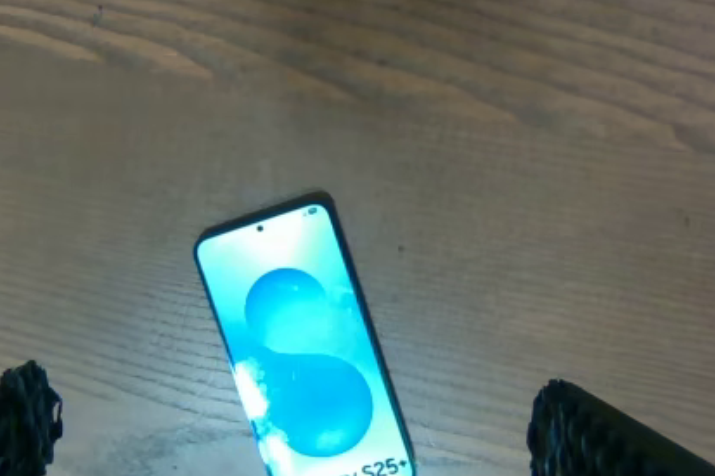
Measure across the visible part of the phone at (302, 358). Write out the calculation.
Physical size ~ 7.6 cm
Edge pixels: (236, 380), (375, 335)
Apparent size = sqrt((375 - 236)**2 + (380 - 335)**2) = 146 px
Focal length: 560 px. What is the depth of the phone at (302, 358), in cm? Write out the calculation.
Distance from the camera = focal length * physical size / apparent size = 560 * 7.6 / 146 = 29.2 cm
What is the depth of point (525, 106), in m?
0.291
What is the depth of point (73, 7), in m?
0.297
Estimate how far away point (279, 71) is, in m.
0.294
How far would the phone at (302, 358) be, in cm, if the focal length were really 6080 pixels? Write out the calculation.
Distance from the camera = focal length * physical size / apparent size = 6080 * 7.6 / 146 = 316.5 cm
